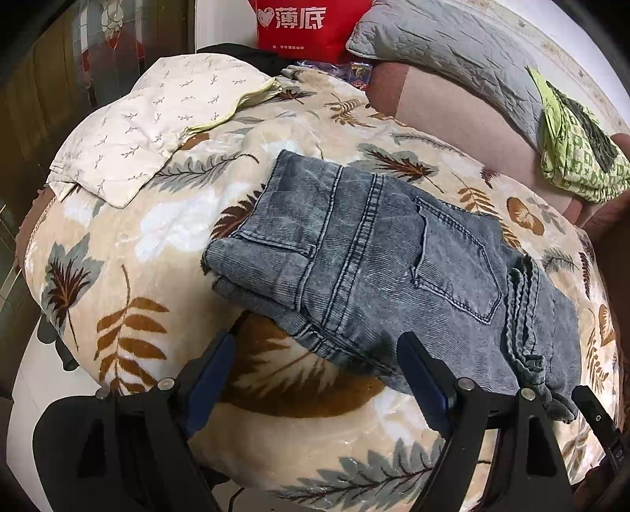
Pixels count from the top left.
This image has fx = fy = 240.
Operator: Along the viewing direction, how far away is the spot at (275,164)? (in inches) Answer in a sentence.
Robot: It's about 8.9 inches away.
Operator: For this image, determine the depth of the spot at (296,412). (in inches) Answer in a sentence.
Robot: I'd say 5.5 inches.
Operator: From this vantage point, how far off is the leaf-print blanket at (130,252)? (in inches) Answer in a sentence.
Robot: It's about 7.0 inches away.
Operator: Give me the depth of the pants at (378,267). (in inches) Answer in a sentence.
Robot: That's 6.5 inches.
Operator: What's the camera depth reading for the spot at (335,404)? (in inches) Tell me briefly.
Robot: Approximately 5.7 inches.
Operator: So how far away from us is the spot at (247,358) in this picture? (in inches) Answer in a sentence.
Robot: Its depth is about 6.1 inches.
